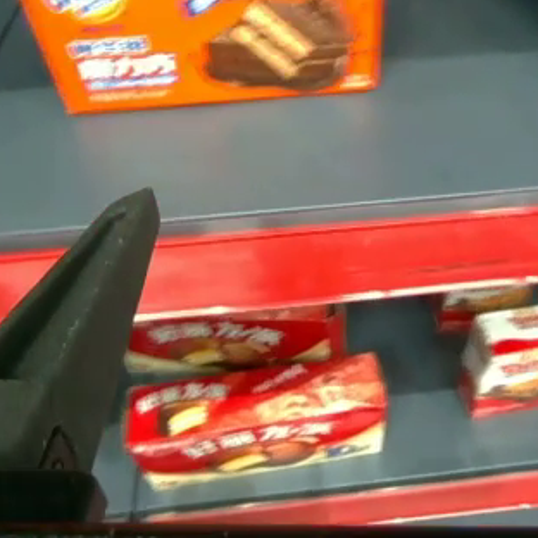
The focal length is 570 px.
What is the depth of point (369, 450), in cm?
61.6
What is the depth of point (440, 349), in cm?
70.1
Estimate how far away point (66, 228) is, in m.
0.270
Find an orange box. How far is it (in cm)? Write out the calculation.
Position in the image: (192, 11)
Endpoints: (26, 15), (381, 15)
Apparent span = 381 - 26 = 355 px
Actual span ~ 18.8 cm
Distance from the camera = focal length * actual span / apparent span = 570 * 18.8 / 355 = 30.2 cm
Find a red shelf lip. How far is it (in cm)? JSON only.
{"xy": [283, 268], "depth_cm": 27.8}
